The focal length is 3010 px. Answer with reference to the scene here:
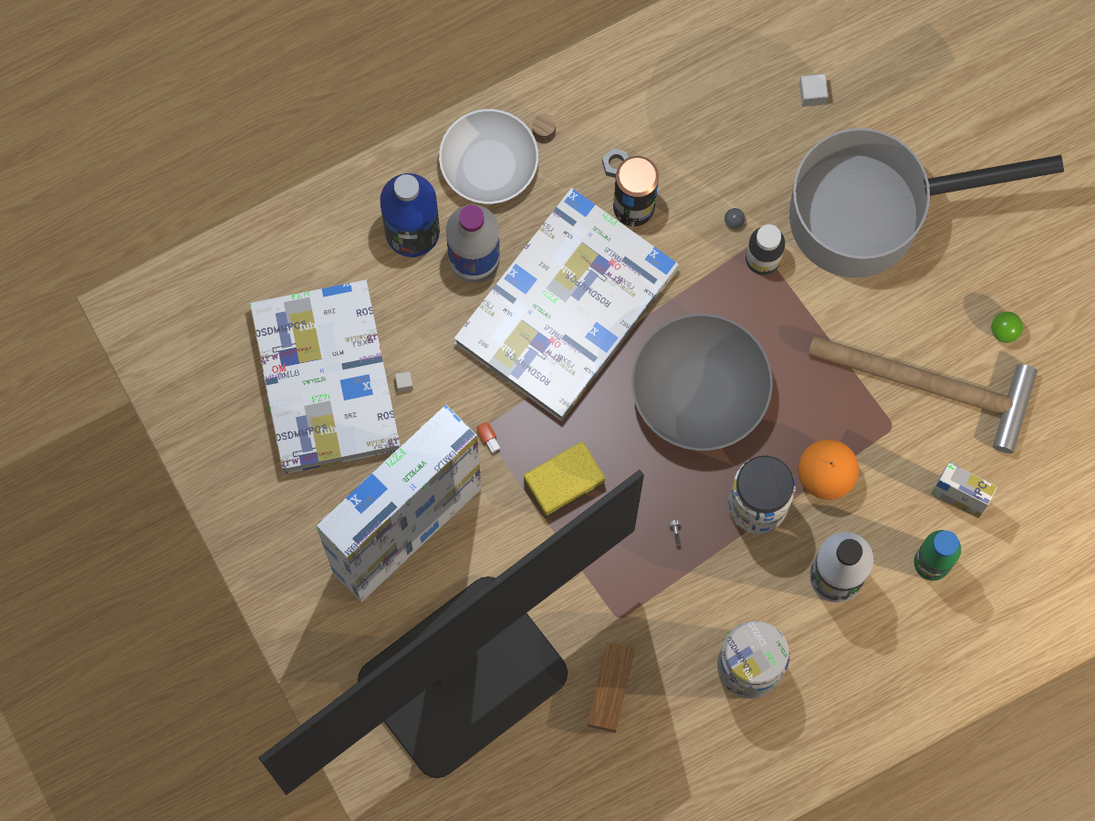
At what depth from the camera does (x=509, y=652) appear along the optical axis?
3696 millimetres

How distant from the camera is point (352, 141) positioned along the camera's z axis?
472.2cm

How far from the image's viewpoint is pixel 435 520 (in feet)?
12.061

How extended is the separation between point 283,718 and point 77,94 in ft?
3.422

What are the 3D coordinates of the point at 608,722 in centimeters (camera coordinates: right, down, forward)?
(7.4, 37.9, 366.3)

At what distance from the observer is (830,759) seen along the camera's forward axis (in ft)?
12.065

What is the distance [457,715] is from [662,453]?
1.366 ft

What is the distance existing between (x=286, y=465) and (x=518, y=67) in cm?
122.5

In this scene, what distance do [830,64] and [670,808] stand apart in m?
0.981

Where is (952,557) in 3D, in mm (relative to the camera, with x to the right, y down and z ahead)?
(487, 177, 3629)

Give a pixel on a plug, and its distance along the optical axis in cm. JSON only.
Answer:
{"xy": [488, 436], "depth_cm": 375.5}

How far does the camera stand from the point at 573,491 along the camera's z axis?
3721 mm

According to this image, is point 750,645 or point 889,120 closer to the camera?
point 750,645

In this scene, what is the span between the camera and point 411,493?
344.5cm

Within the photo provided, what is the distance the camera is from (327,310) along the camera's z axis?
3.773m

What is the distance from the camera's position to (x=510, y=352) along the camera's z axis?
3765 mm

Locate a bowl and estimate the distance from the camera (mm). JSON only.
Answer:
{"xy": [488, 156], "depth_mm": 3849}

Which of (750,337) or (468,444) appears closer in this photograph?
(468,444)
